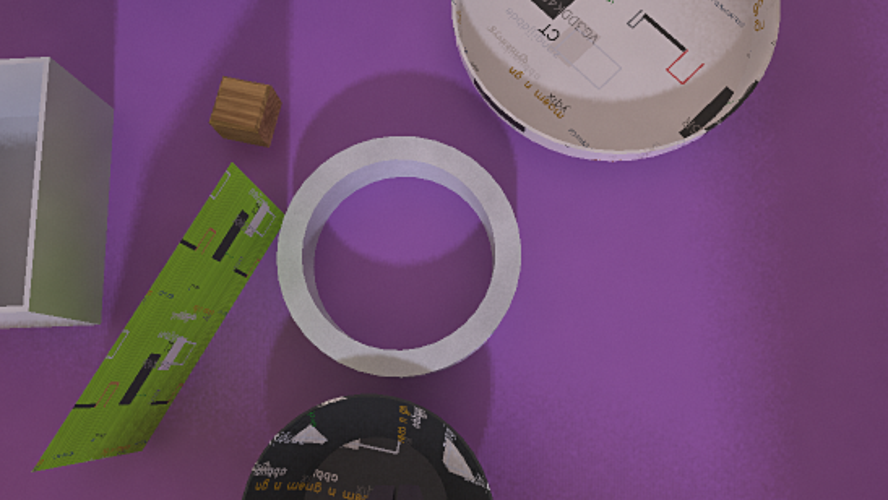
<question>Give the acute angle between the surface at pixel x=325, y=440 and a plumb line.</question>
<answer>34°.</answer>
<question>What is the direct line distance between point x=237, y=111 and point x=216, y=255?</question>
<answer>7.0 cm.</answer>
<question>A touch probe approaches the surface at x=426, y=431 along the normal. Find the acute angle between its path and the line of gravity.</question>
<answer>59°.</answer>
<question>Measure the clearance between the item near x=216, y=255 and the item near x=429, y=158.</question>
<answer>0.6 cm.</answer>
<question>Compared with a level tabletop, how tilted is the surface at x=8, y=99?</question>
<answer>90°.</answer>
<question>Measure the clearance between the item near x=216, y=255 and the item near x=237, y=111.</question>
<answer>2.0 cm.</answer>
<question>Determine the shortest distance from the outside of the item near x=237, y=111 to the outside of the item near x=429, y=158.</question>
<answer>3.1 cm.</answer>
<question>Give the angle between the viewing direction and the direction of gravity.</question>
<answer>11°.</answer>
